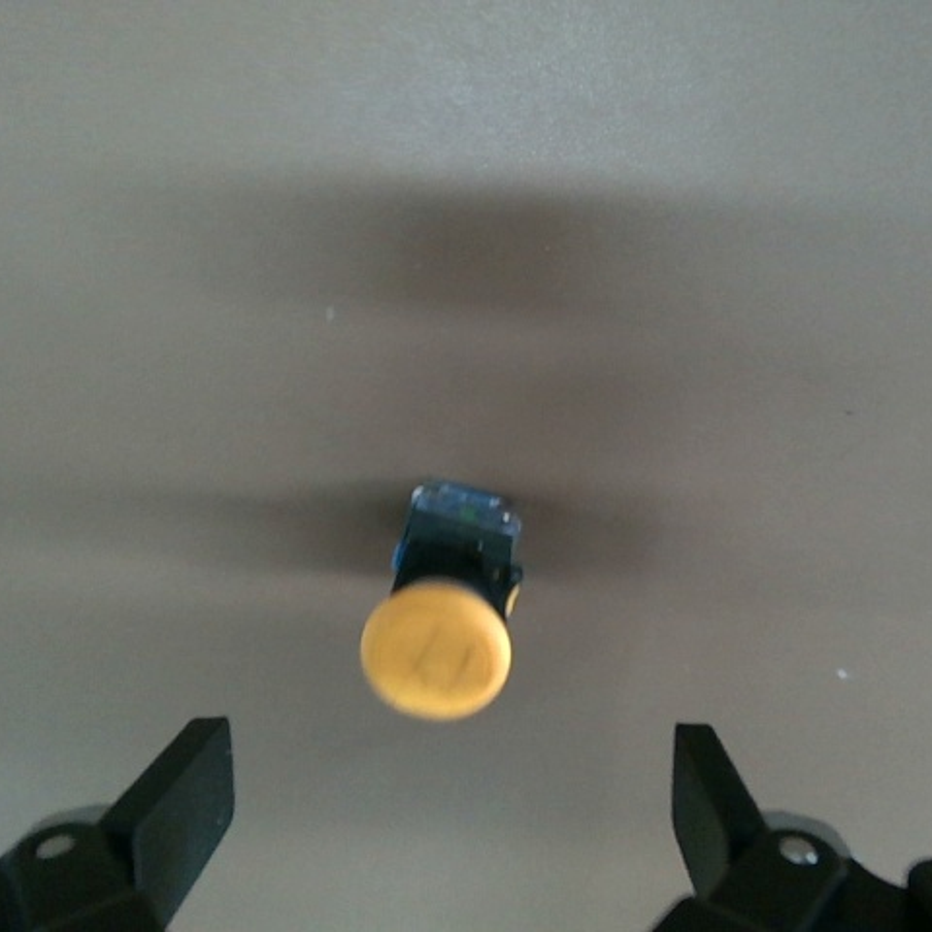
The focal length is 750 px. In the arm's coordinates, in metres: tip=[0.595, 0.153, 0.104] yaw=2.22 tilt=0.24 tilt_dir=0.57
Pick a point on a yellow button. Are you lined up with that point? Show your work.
Yellow button: at (437, 651)
Spot straight below the gripper: (468, 663)
Offset right in the picture ≈ -0.008 m
Offset up in the picture ≈ 0.003 m
Picture right, in the arm's axes = (cos(yaw), sin(yaw)) = (cos(2.22), sin(2.22)) = (-0.605, 0.797)
Picture up, in the arm's axes = (-sin(yaw), cos(yaw)) = (-0.797, -0.605)
Move = offset right × picture right + offset up × picture up = -0.008 × (-0.605, 0.797) + 0.003 × (-0.797, -0.605) = (0.002, -0.008) m
Goal = tip + move = (0.595, 0.153) + (0.002, -0.008) = (0.597, 0.145) m
Length of the move = √(0.002² + (-0.008)²) = 0.008 m
Lined up (within 0.02 m)? 0.008 < 0.02, so yes
